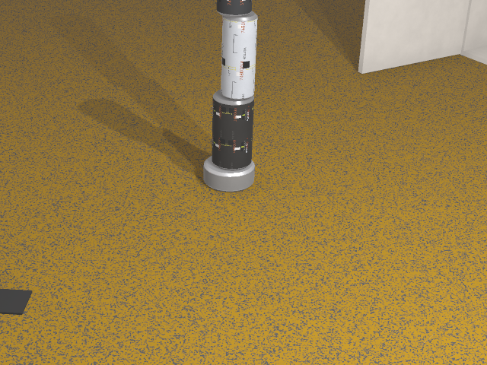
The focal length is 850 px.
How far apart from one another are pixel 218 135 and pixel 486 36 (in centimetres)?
97.5

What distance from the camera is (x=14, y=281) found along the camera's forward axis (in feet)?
3.792

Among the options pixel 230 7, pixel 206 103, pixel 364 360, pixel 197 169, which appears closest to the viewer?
pixel 364 360

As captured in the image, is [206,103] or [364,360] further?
[206,103]

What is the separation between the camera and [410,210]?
4.481ft

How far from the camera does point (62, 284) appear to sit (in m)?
1.155

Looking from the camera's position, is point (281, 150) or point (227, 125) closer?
point (227, 125)

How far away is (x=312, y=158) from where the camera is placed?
1.518 m

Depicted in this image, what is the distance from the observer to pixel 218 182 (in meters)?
1.389

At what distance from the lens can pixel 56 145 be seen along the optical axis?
5.019 ft

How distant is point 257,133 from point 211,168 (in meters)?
0.234

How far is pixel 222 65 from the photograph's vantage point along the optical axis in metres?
1.322

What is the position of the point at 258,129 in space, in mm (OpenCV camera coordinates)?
(28, -101, 1620)

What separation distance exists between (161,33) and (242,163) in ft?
2.696

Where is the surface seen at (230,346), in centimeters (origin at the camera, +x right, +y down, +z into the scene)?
(-1.5, 20.2, 105.1)

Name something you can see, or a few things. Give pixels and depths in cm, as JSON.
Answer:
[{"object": "can", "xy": [227, 177], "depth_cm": 138.1}]

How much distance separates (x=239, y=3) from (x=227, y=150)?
0.793 feet

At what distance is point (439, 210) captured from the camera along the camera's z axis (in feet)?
4.491
